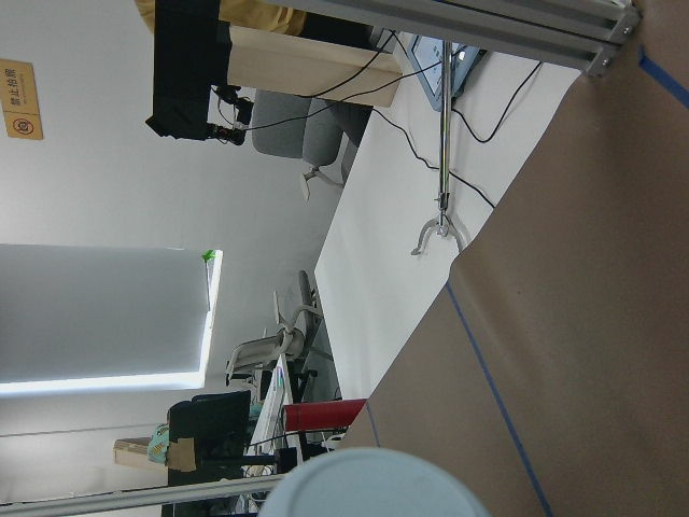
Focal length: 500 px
- Determine whether the point at <378, 252> is located at a distance greater than 60 centimetres from the camera. Answer in JSON.
- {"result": true}
- Is it more than 80 centimetres from the camera to the point at <492, 439>? Answer in JSON.
- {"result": false}
- I want the one farther from the camera, the point at <537, 192> or the point at <620, 451>. Answer in JSON.
- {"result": "point at <537, 192>"}
- Say the depth of the point at <530, 92>. In centimeters, please. Round it. Answer in JSON.
- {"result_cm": 76}
